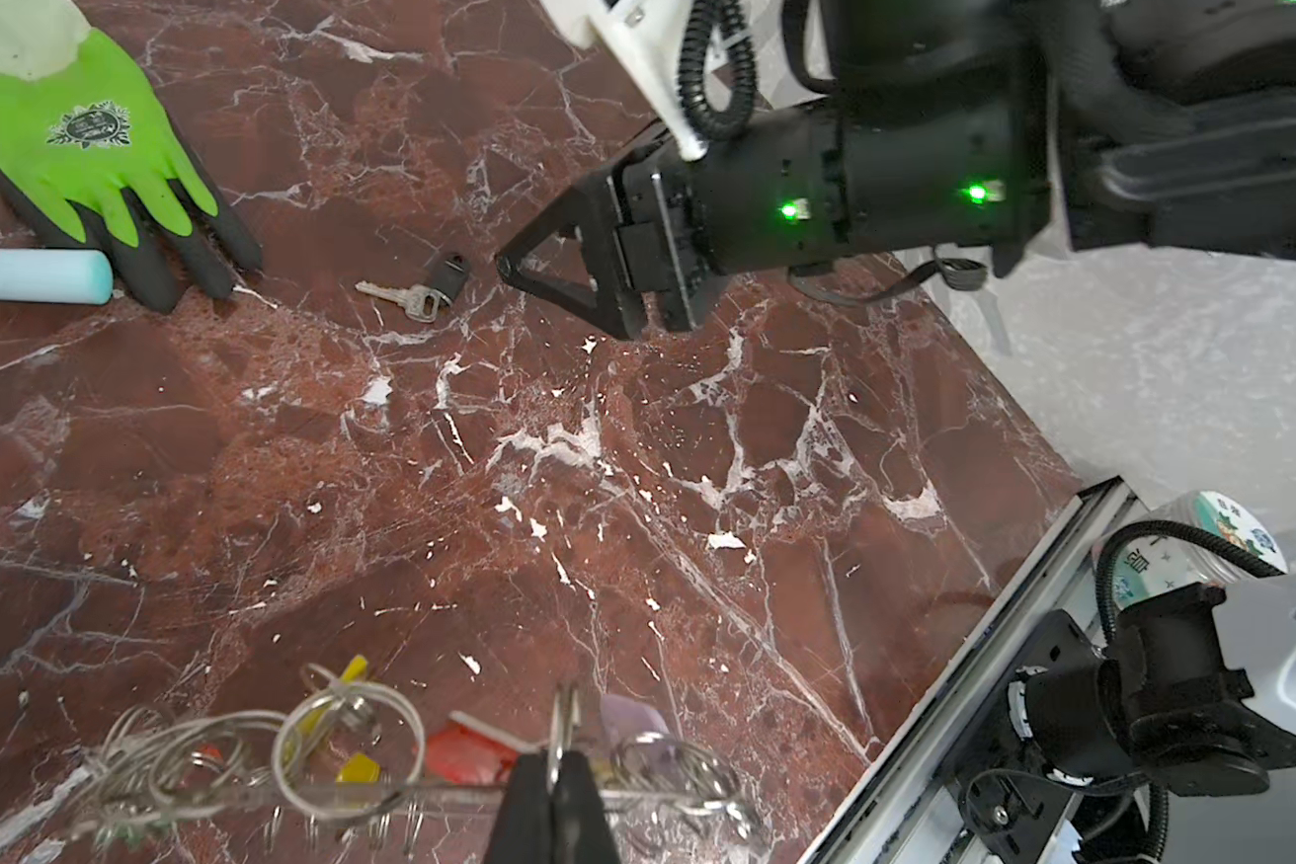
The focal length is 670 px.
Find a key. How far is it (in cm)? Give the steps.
Position in the image: (420, 300)
Opposite edges: (364, 281), (437, 309)
Span in pixels = √((437 - 364)² + (309 - 281)²) = 78 px
Real span ≈ 5.0 cm
Distance from the camera = focal length · real span / span in pixels = 670 · 5.0 / 78 = 42.9 cm
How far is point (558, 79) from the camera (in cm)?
61.5
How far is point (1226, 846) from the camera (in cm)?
48.0
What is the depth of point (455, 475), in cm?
39.6
